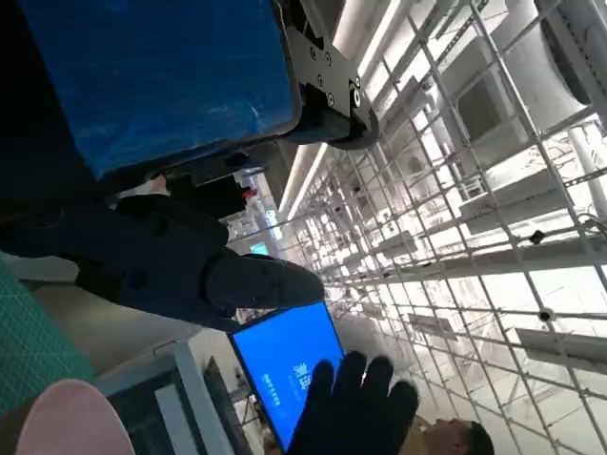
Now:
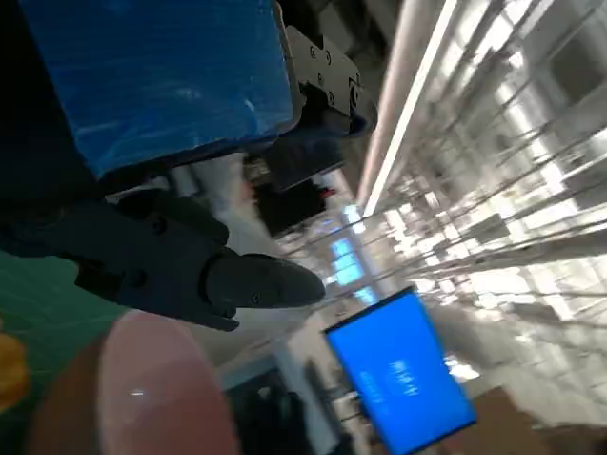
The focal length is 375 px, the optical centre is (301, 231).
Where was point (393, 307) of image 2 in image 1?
[301, 312]
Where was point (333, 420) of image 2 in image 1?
[233, 424]
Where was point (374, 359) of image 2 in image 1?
[278, 362]
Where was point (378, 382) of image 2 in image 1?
[280, 386]
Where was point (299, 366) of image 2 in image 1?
[200, 368]
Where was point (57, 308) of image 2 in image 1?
out of view
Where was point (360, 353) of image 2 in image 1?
[265, 356]
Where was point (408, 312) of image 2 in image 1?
[315, 316]
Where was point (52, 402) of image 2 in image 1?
out of view
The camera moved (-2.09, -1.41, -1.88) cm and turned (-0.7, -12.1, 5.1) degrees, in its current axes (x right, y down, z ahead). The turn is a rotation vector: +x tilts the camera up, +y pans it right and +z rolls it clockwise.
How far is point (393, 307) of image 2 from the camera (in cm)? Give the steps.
In image 1: (301, 312)
Lens distortion: small
Corrected for the turn = (301, 312) rotated by (0.7, 12.1, -5.1) degrees = (388, 305)
Disparity in x = 388 - 393 = -5 px, too small to triangulate
Depth by eye ~ 123.8 cm
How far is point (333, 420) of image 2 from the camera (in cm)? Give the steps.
In image 1: (233, 424)
Lens distortion: small
Corrected for the turn = (233, 424) rotated by (0.7, 12.1, -5.1) degrees = (330, 418)
Disparity in x = 330 - 333 = -3 px, too small to triangulate
Depth by eye ~ 119.6 cm
